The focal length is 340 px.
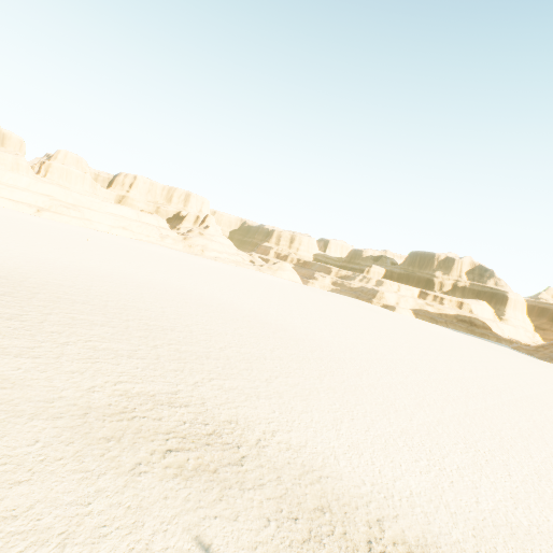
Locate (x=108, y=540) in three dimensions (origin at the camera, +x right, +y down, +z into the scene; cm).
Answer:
(-281, 436, 581)

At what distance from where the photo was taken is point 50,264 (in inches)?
1051

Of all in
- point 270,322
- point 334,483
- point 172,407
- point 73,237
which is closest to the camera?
point 334,483

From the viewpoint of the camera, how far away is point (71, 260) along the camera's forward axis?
31.0 metres

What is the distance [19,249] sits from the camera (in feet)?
96.3

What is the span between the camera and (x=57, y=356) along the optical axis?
11.6 metres

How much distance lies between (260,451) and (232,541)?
3246 mm

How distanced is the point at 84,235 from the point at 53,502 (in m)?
66.5

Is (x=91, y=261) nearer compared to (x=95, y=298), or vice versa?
(x=95, y=298)

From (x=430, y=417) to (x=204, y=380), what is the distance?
36.3 feet

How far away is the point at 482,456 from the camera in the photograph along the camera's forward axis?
567 inches

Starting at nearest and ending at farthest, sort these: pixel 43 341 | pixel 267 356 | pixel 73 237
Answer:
pixel 43 341, pixel 267 356, pixel 73 237

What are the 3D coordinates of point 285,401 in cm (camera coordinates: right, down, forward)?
(31, 486, 1379)

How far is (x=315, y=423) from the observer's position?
12.7m

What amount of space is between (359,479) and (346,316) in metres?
42.7

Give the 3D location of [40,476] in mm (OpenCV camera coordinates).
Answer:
(-4555, 3826, 6599)

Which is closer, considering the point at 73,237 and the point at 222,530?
the point at 222,530

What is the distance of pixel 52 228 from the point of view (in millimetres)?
57298

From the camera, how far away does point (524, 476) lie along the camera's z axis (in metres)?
13.8

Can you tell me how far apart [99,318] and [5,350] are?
236 inches

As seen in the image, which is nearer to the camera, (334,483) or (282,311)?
(334,483)

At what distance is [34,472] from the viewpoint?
663 centimetres

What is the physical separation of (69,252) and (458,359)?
44.6 metres
